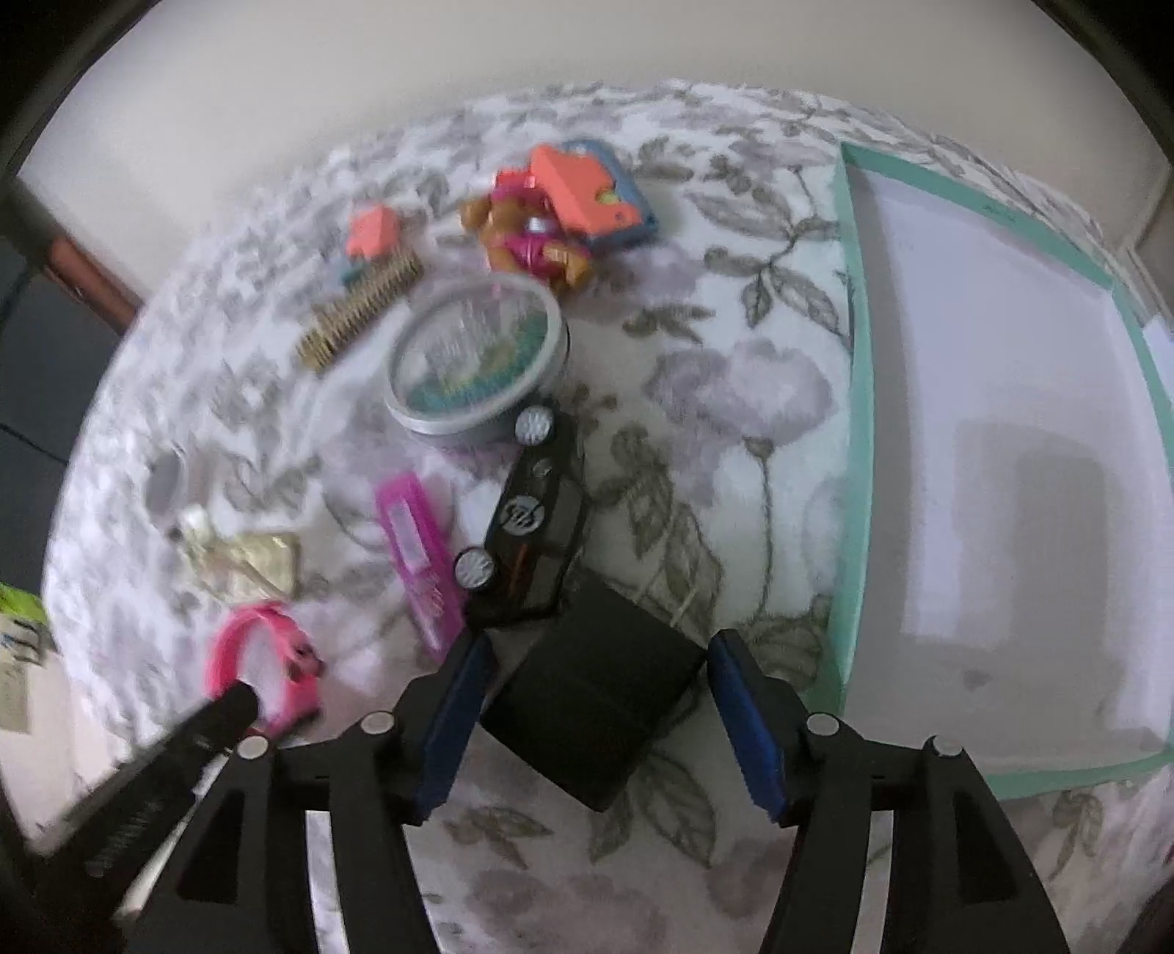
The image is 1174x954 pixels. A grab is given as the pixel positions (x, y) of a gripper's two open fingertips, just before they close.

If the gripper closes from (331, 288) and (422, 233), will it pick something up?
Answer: Yes

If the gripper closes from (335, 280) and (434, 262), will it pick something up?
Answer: Yes

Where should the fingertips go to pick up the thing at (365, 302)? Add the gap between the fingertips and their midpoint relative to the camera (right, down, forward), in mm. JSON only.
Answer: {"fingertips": [[332, 291], [441, 253]], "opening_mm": 78, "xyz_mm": [-120, -139, 209]}

